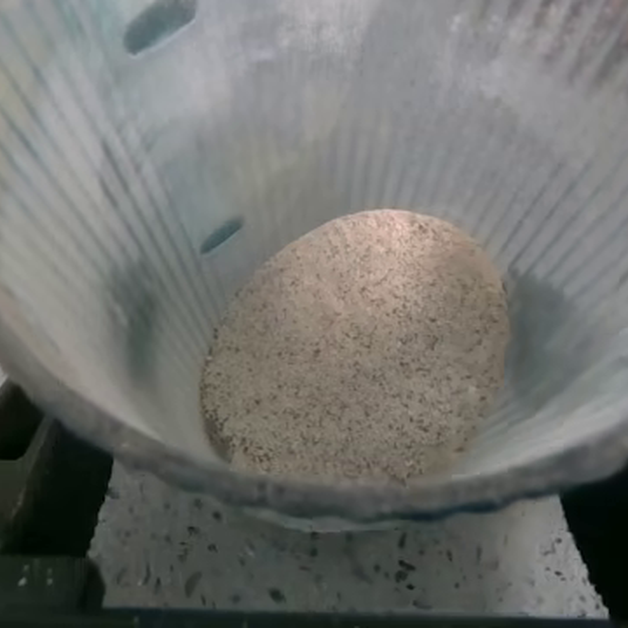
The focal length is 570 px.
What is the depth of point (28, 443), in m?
0.08
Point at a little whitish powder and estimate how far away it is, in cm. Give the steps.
Location: (356, 365)
Edges: (217, 330), (503, 360)
Span in pixels = sqrt((503 - 217)^2 + (360 - 330)^2) = 288 px
Real span ≈ 7.4 cm
Distance from the camera = focal length * real span / span in pixels = 570 * 7.4 / 288 = 14.6 cm
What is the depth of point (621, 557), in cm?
7.5
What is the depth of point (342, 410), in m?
0.14
